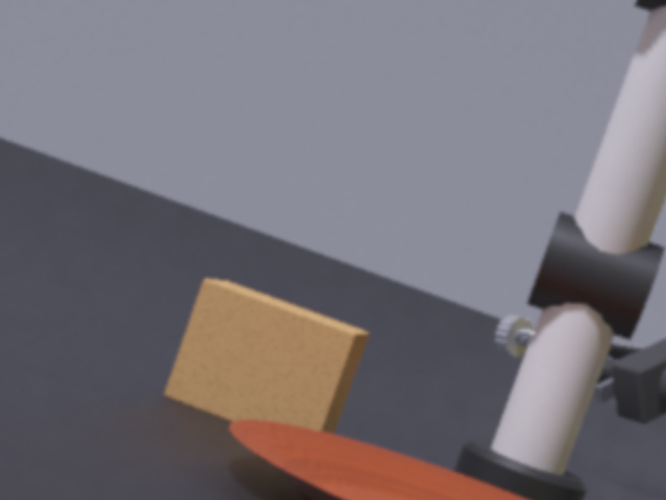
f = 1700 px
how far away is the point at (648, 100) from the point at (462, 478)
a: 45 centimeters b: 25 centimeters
b
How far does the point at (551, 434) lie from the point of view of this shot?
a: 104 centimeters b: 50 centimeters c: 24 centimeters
a
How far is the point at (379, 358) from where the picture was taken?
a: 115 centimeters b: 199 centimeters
b
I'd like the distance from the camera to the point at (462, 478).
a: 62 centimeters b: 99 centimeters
b
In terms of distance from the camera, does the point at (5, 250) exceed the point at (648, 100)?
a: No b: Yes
b
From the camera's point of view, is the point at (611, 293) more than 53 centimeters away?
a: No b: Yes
b
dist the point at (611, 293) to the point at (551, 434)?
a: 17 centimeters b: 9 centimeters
b
